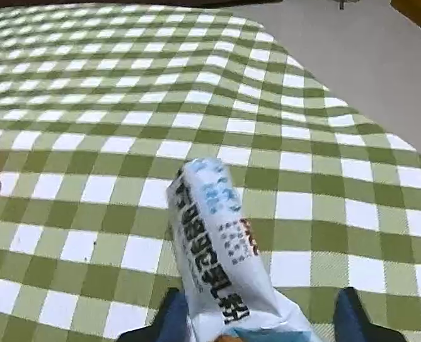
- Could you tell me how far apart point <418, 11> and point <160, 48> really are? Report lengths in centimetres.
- I'd say 170.1 centimetres.
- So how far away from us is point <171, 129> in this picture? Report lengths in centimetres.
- The camera is 19.6 centimetres from point <171, 129>.
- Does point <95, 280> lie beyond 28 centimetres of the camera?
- Nope.
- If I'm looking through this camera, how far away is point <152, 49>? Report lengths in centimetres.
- It's roughly 29.6 centimetres from the lens.
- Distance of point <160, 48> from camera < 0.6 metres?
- Yep.
